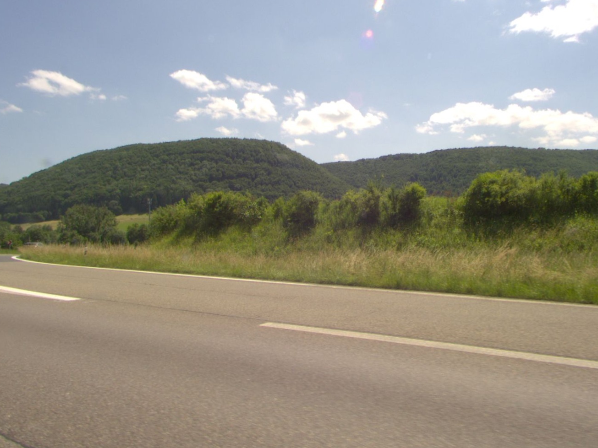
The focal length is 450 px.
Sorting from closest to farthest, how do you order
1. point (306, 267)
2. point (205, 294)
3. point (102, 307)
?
point (102, 307) → point (205, 294) → point (306, 267)

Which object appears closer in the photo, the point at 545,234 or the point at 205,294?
the point at 205,294

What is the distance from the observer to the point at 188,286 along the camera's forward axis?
13.6m

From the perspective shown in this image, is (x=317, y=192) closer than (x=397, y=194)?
No

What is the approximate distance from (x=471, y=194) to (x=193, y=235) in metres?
23.5

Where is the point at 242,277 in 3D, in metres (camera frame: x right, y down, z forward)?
(-2.04, 1.89, 16.48)

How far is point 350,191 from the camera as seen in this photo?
108 feet

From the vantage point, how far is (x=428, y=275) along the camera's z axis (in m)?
12.9

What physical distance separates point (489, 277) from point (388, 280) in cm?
280

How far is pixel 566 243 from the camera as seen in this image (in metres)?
22.5

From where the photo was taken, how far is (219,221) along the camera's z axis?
40616 mm

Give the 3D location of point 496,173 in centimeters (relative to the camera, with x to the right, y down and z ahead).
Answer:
(1231, -302, 2743)

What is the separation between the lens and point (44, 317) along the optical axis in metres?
8.47

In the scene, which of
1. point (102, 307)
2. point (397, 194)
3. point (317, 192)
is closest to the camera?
point (102, 307)

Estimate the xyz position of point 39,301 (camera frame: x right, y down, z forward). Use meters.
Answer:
(-5.93, 1.70, 10.62)

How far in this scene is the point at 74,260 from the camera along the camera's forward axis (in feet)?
88.9

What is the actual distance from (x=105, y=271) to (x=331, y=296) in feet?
41.6

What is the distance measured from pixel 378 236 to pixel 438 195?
7.60 m

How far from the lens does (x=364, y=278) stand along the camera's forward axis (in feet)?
45.0

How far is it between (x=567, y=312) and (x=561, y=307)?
1.66 ft

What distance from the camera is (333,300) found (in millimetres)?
10493

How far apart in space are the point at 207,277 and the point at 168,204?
31.0 m

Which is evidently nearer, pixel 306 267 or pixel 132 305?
pixel 132 305
